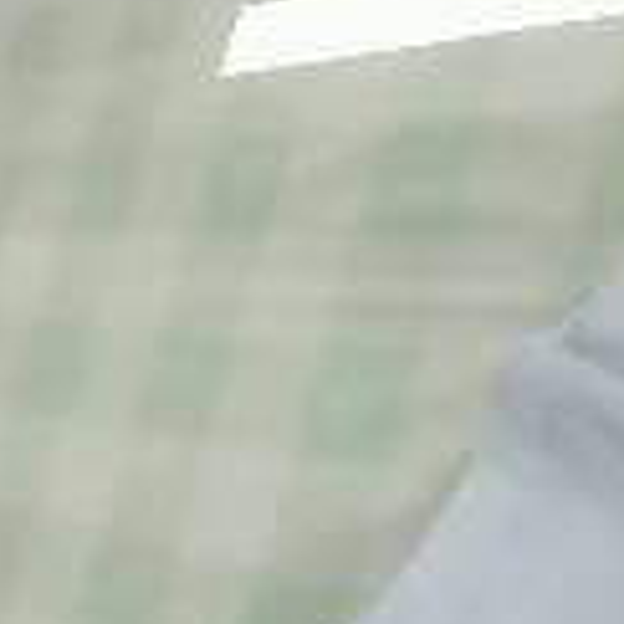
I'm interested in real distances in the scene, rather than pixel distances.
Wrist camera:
As the crow flies, the spot at (253, 237) to the spot at (304, 278) is 3.2 cm.
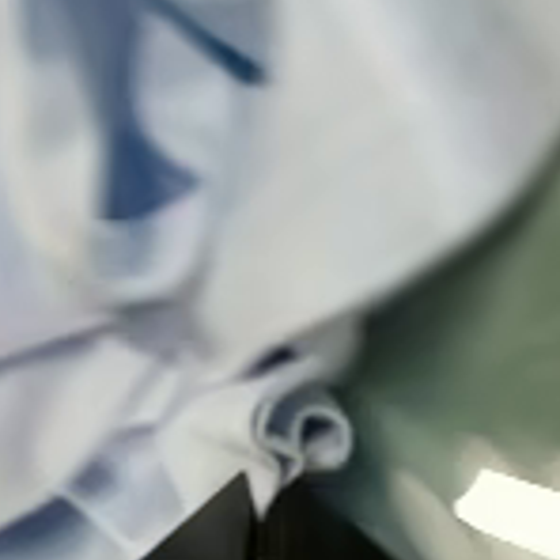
As the crow flies, the spot at (490, 293) to the spot at (406, 471) is 4.3 cm.
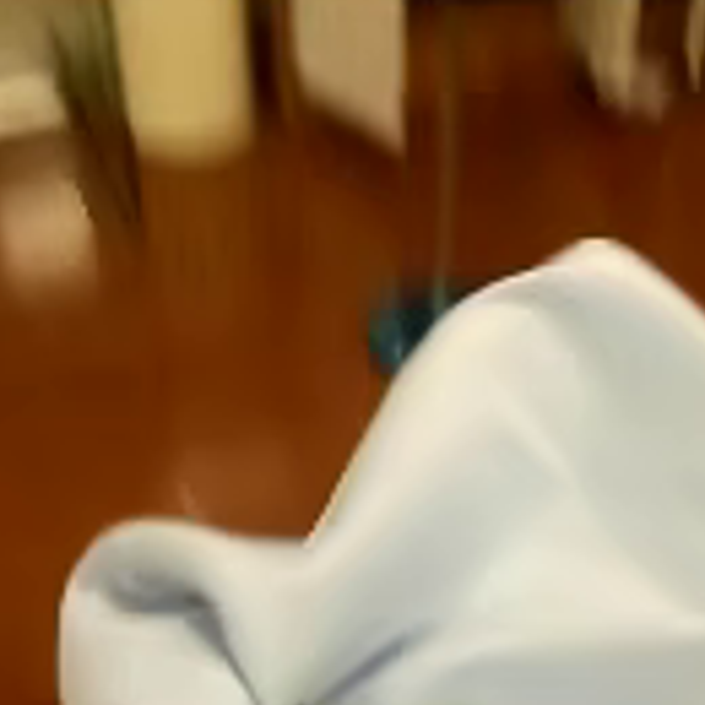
As the crow flies, the spot at (67, 338) to the spot at (67, 29) is 27.9 cm.
